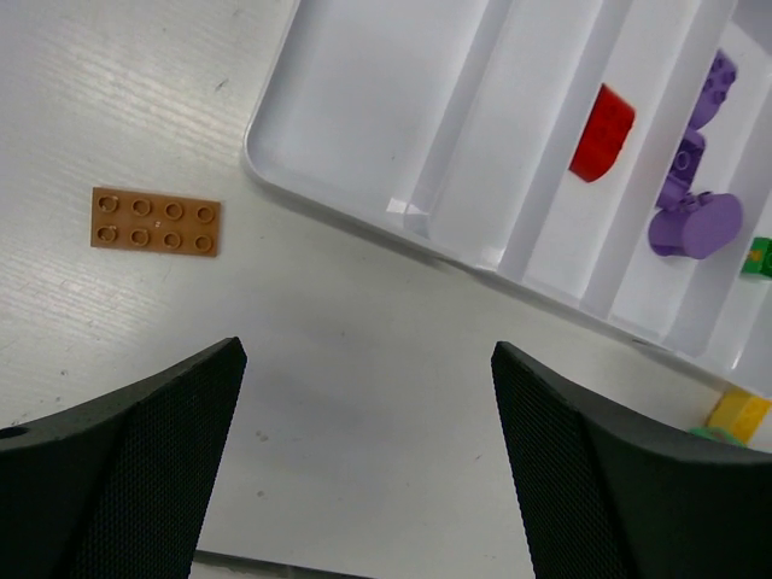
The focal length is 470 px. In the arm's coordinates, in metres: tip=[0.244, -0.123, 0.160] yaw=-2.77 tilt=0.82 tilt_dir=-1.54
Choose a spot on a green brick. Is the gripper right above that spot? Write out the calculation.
Green brick: pixel (760, 256)
Where the gripper would land: (293, 291)
Error right in the image ≈ 0.385 m
Error up in the image ≈ 0.021 m
Image right, in the arm's axes = (cos(yaw), sin(yaw)) = (cos(-2.77), sin(-2.77)) = (-0.932, -0.363)
Image up, in the arm's axes = (-sin(yaw), cos(yaw)) = (0.363, -0.932)
Move = error right × image right + error up × image up = 0.385 × (-0.932, -0.363) + 0.021 × (0.363, -0.932) = (-0.351, -0.159) m
Target = tip + move = (0.244, -0.123) + (-0.351, -0.159) = (-0.107, -0.282) m
Distance to move = √((-0.351)² + (-0.159)²) = 0.385 m
Lined up (within 0.02 m)? 0.385 ≥ 0.02, so no
